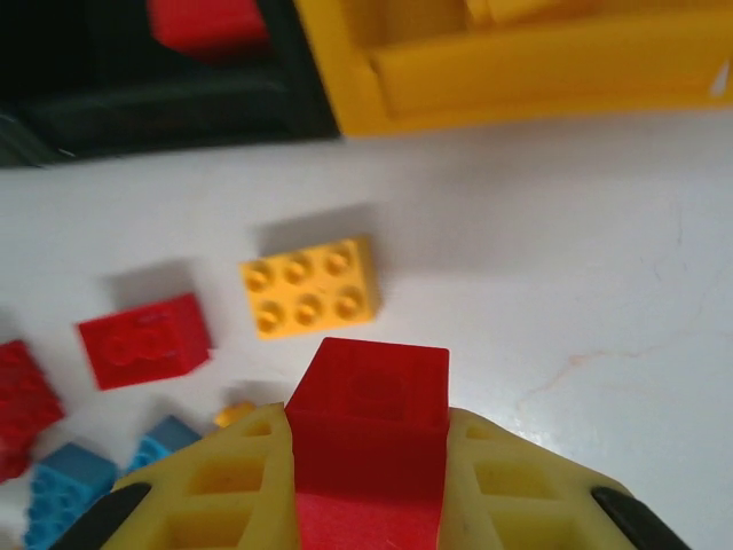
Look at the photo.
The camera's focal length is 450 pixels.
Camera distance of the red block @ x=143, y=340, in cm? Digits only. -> 18.6
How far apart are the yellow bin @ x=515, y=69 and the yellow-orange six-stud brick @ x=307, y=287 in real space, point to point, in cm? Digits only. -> 9.9
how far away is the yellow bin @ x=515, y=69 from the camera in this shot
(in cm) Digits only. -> 12.0
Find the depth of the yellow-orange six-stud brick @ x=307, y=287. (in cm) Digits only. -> 16.8
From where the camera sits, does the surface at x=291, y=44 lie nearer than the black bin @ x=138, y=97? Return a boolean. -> true
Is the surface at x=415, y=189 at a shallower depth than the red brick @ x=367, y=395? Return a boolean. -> false
